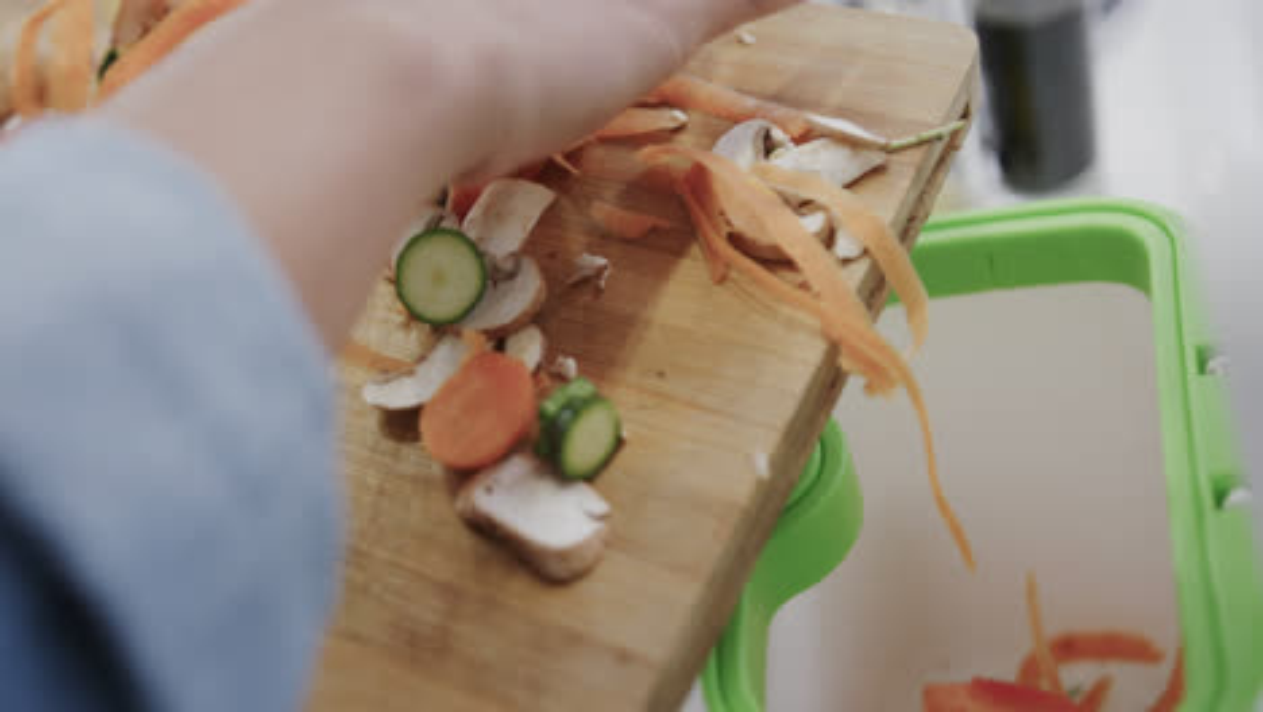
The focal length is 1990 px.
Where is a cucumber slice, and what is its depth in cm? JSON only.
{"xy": [578, 430], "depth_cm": 58.7}
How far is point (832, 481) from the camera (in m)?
0.685
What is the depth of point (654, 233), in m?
0.669
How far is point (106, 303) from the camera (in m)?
0.414
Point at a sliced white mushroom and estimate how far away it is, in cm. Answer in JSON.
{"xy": [538, 516], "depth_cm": 58.0}
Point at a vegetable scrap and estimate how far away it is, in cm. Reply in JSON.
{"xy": [819, 271], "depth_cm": 63.2}
